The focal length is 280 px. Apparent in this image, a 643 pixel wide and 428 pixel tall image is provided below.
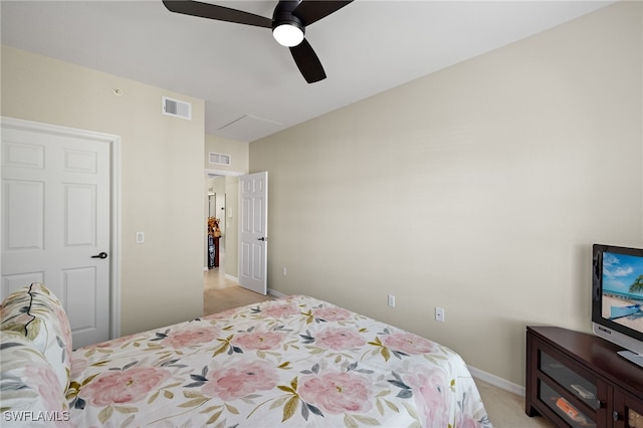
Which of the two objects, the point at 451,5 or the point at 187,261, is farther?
the point at 187,261

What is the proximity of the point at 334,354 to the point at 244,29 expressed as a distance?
2236 millimetres

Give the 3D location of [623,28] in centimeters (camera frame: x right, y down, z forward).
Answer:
(187, -115, 171)

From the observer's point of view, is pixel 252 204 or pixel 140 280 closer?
pixel 140 280

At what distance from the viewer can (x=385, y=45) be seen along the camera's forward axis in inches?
85.9

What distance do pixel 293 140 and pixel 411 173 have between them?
2072 mm

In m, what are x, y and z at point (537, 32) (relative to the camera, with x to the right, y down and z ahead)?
(1.57, -1.32, 2.02)

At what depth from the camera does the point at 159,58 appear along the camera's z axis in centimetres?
240

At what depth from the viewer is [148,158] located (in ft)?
9.48

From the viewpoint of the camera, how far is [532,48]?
6.71 ft

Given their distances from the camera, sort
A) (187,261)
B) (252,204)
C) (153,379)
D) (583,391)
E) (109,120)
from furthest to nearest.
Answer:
(252,204), (187,261), (109,120), (583,391), (153,379)

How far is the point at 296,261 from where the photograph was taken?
4129mm

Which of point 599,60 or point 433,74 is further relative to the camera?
point 433,74

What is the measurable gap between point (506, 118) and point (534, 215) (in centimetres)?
78

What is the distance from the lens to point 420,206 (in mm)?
2684

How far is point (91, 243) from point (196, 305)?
1225 mm

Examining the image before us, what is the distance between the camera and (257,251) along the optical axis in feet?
15.4

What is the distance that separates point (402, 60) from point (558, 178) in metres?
1.51

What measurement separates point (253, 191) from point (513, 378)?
160 inches

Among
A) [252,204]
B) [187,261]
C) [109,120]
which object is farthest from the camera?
[252,204]

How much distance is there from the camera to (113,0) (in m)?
1.76

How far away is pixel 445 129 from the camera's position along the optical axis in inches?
99.0

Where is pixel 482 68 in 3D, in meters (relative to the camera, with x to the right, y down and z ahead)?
(1.33, -1.20, 2.29)
